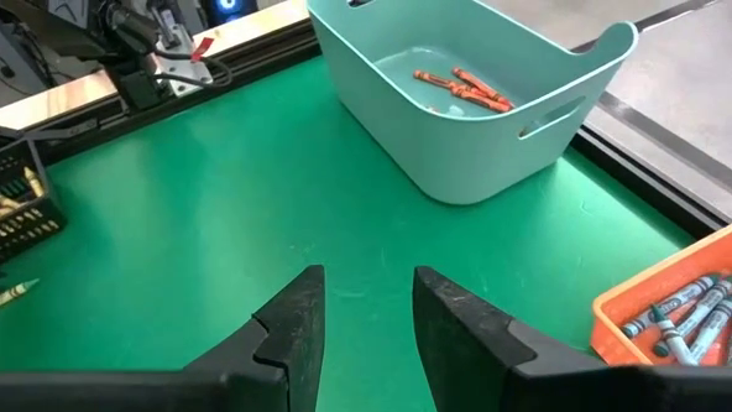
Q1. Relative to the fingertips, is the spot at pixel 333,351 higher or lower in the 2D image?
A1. lower

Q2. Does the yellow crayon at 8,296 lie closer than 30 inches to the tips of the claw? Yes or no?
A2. yes

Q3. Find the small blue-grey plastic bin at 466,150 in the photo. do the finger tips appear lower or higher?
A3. lower

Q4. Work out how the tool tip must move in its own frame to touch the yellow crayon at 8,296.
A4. left 12.6 inches, down 5.6 inches, forward 9.0 inches

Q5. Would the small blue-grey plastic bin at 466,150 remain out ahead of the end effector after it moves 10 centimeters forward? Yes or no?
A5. yes

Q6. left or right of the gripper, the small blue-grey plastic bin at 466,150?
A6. right

